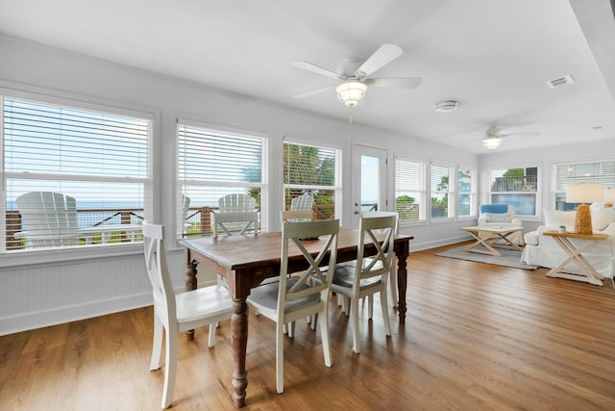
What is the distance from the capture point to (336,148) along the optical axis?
4.63 meters

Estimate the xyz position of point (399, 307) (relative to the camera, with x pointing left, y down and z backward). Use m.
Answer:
(-0.82, 0.91, -2.53)

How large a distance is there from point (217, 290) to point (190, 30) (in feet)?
6.56

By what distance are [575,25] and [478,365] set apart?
251 cm

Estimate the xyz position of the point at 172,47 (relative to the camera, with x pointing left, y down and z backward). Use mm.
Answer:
(1175, -1371, -2477)

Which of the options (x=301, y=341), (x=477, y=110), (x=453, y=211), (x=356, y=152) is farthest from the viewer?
(x=453, y=211)

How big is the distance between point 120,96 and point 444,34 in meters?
2.99

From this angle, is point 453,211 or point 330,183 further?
point 453,211

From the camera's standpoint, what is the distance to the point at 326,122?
4512mm

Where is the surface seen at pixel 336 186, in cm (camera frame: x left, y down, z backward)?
(-48, -32, -467)

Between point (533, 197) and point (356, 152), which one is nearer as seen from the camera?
point (356, 152)

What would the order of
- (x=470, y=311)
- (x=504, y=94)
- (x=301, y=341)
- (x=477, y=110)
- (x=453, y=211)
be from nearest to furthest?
1. (x=301, y=341)
2. (x=470, y=311)
3. (x=504, y=94)
4. (x=477, y=110)
5. (x=453, y=211)

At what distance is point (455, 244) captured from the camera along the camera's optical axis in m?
6.69

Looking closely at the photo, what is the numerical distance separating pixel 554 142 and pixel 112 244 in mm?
8507

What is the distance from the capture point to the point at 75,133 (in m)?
2.66

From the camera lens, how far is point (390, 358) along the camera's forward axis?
1.98 metres

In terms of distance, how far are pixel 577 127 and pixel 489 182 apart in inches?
111

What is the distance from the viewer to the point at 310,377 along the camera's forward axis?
1.77m

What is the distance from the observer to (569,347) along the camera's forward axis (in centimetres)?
210

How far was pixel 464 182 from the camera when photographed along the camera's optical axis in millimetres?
7457

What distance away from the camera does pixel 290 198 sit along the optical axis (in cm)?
413

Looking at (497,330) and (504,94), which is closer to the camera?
(497,330)

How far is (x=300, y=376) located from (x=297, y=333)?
59 cm
